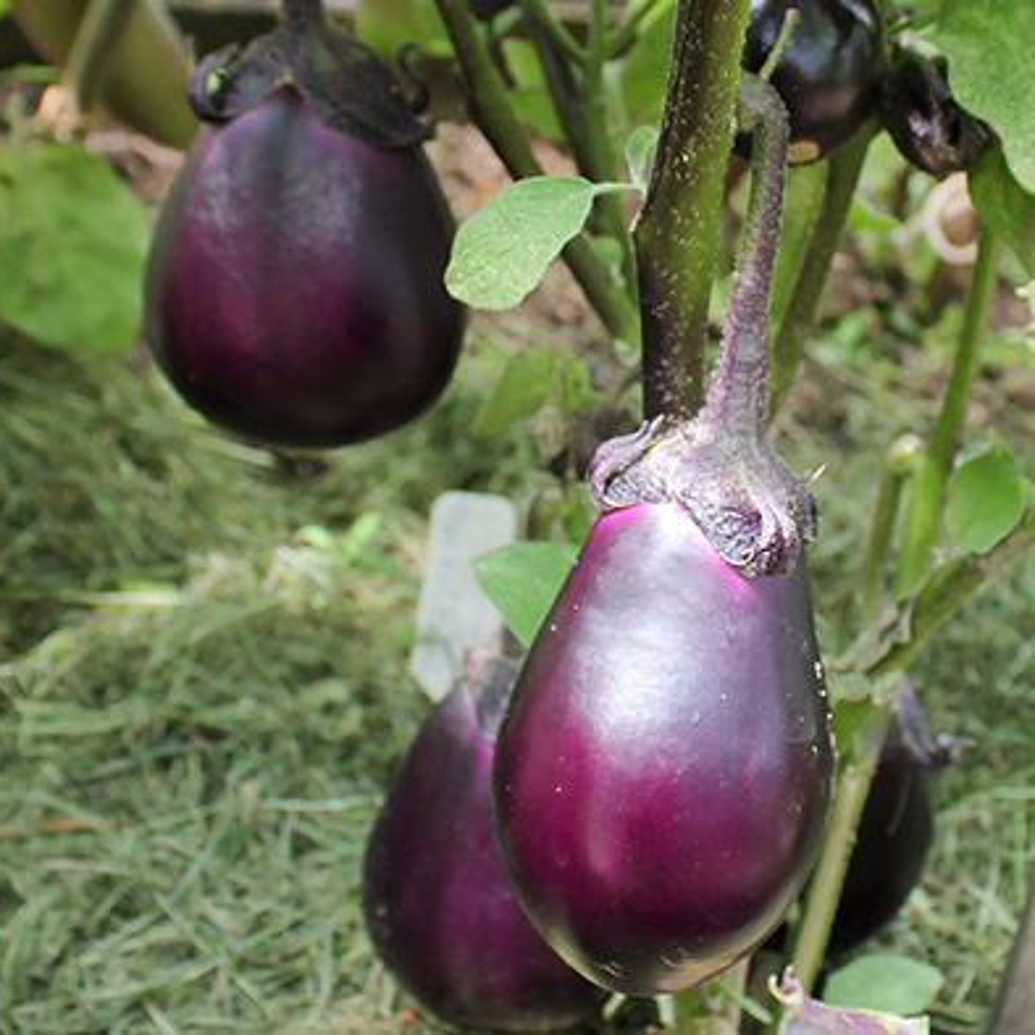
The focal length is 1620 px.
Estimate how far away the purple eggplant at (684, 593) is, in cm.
47.1
